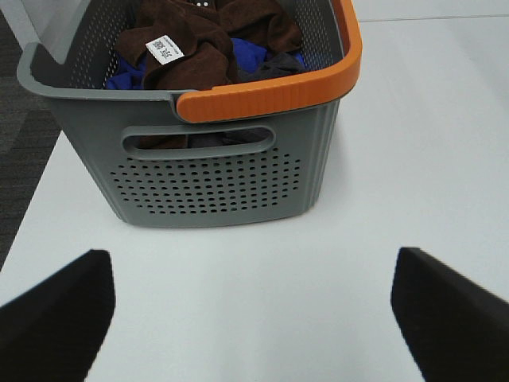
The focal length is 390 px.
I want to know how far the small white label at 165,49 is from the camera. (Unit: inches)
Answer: Approximately 16.3 in.
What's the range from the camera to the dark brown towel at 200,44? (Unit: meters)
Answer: Approximately 0.437 m.
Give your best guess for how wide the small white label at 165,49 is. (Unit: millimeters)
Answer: Approximately 28 mm.
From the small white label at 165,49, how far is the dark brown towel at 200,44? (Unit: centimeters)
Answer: Approximately 4.3 cm.
